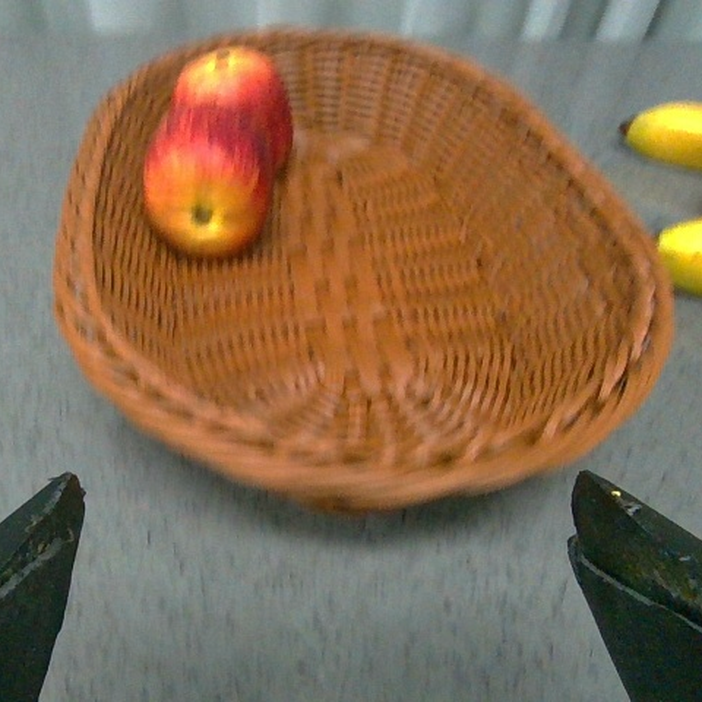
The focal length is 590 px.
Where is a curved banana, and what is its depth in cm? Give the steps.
Position in the image: (691, 135)
Edge pixels: (677, 103), (677, 164)
Span in pixels = 164 - 103 = 61 px
Physical span ≈ 4.1 cm
Depth = focal length · physical span / span in pixels = 590 · 4.1 / 61 = 39.7 cm
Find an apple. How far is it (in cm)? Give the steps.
Position in the image: (231, 76)
Edge pixels: (191, 62), (292, 124)
Span in pixels = √((292 - 191)² + (124 - 62)²) = 119 px
Physical span ≈ 6.5 cm
Depth = focal length · physical span / span in pixels = 590 · 6.5 / 119 = 32.2 cm
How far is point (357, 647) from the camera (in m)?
0.191
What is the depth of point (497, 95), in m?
0.328
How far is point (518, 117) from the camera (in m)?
0.314
